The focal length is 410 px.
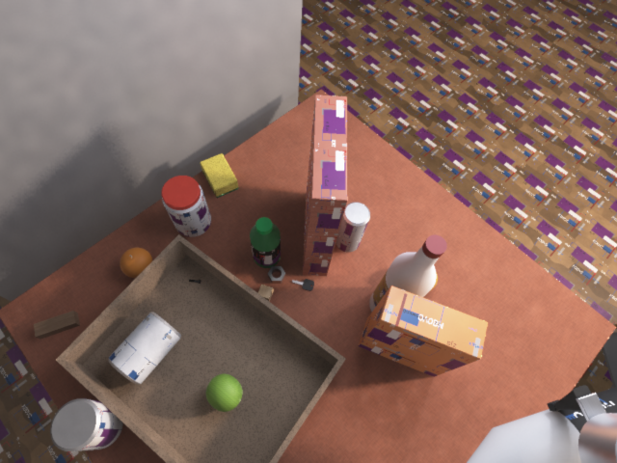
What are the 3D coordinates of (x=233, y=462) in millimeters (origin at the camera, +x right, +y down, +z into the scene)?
(-129, 399, 708)

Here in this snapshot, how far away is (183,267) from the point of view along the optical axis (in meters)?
0.859

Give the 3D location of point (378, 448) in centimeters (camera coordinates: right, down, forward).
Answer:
(12.4, 38.6, 73.4)

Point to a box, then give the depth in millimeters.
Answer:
(422, 333), 616 millimeters

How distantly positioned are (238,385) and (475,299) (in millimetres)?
511

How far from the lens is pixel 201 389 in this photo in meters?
0.757

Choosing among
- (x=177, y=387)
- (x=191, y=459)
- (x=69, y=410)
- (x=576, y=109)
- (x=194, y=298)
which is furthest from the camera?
(x=576, y=109)

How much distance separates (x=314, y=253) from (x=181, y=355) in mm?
321

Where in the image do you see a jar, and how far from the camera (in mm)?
(186,205), 780 mm

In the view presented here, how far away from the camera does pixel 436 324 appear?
62.3 centimetres

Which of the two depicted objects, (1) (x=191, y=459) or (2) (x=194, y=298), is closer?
(1) (x=191, y=459)

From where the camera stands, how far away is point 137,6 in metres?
0.686

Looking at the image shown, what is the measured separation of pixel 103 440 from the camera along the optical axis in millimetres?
662

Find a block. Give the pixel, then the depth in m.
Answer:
[56,324], 0.776 m

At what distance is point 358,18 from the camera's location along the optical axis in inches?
96.21

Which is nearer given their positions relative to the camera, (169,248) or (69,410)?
(69,410)

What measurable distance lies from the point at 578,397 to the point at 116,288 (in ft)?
2.590

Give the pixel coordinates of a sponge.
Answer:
(219, 176)

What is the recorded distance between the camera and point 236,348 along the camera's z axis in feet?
2.600

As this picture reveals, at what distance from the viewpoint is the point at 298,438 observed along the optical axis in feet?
2.405

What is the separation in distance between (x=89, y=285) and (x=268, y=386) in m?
0.419
